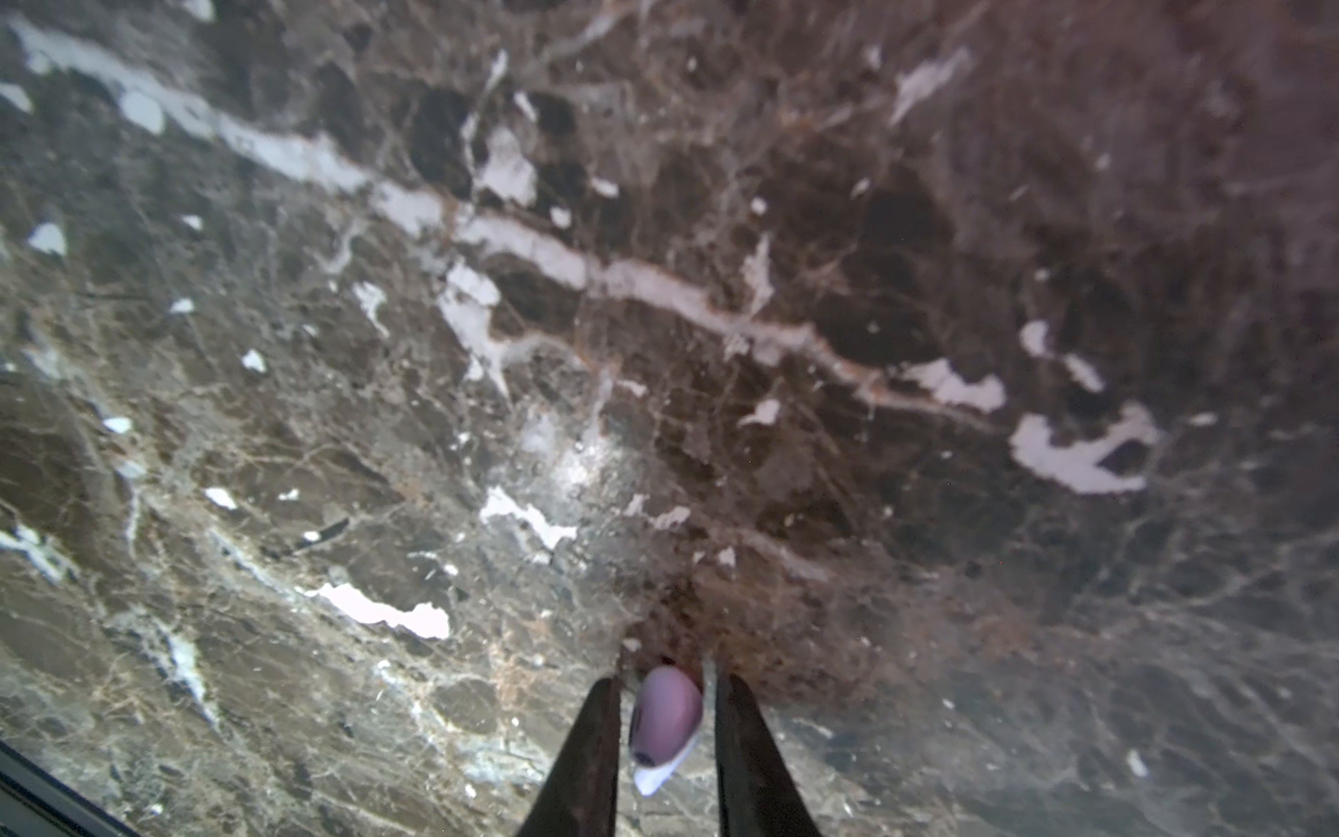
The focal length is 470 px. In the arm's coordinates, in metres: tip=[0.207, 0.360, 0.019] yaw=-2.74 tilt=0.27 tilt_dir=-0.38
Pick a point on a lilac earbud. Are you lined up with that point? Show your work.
Lilac earbud: pixel (667, 713)
Where the gripper would land: (658, 702)
Error right in the picture ≈ 0.002 m
Error up in the picture ≈ 0.001 m
Picture right, in the arm's axes = (cos(yaw), sin(yaw)) = (cos(-2.74), sin(-2.74)) = (-0.920, -0.391)
Picture up, in the arm's axes = (-sin(yaw), cos(yaw)) = (0.391, -0.920)
Move = error right · picture right + error up · picture up = 0.002 · (-0.920, -0.391) + 0.001 · (0.391, -0.920) = (-0.001, -0.002) m
Goal = tip + move = (0.207, 0.360) + (-0.001, -0.002) = (0.206, 0.358) m
Length of the move = √((-0.001)² + (-0.002)²) = 0.002 m
Lined up (within 0.02 m)? 0.002 < 0.02, so yes
